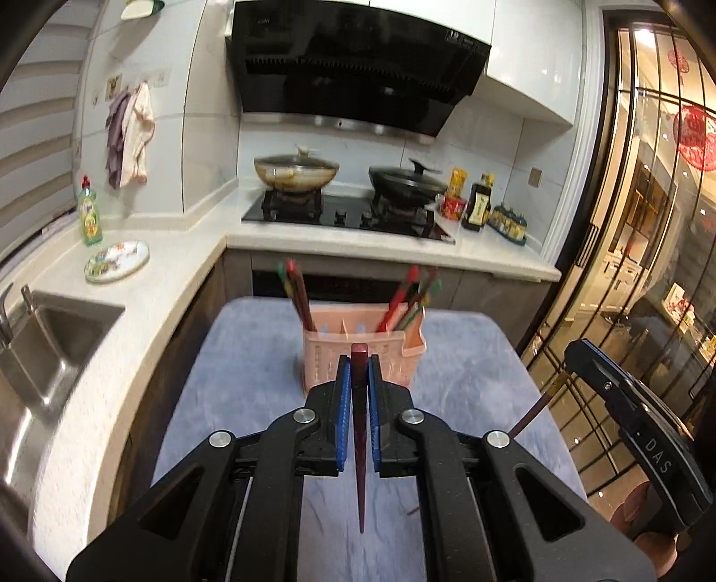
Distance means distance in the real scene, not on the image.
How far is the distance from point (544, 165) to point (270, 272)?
1.33 m

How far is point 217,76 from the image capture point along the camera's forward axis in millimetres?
625

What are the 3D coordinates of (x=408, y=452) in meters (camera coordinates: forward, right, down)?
(0.068, 0.014, 0.046)

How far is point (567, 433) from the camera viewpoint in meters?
0.89

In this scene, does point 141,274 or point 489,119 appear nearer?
point 141,274

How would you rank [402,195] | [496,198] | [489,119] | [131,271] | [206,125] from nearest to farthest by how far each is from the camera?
1. [131,271]
2. [206,125]
3. [402,195]
4. [489,119]
5. [496,198]

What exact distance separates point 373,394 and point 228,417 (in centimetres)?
37.0

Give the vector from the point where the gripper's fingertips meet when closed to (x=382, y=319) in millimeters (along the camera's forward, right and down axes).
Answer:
(287, 36, 10)

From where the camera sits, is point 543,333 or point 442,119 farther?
point 543,333

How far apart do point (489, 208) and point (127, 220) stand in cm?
151.8

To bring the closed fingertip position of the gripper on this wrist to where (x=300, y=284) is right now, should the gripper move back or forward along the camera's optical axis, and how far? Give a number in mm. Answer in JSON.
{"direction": "forward", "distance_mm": 166}

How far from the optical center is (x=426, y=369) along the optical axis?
1.670 feet

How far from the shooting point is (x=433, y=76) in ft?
2.42

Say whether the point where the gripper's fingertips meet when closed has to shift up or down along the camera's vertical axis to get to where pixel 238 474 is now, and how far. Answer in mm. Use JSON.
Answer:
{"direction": "down", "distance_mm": 18}

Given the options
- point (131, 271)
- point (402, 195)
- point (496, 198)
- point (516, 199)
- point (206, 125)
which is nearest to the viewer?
point (131, 271)

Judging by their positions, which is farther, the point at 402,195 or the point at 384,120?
the point at 384,120

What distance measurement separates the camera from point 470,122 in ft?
3.73

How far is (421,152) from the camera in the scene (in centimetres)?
121.5

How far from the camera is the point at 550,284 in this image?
1.03 metres

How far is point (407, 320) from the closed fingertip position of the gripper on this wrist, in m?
0.25

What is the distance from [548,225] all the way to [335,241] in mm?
998

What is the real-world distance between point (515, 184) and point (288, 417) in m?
1.62

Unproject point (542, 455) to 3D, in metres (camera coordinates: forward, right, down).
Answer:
(0.342, 0.327, 0.295)

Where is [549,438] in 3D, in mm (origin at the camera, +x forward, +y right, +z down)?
(373, 363, 281)

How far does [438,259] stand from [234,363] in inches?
26.90

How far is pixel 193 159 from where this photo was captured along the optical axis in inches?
26.41

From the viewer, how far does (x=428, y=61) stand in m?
0.69
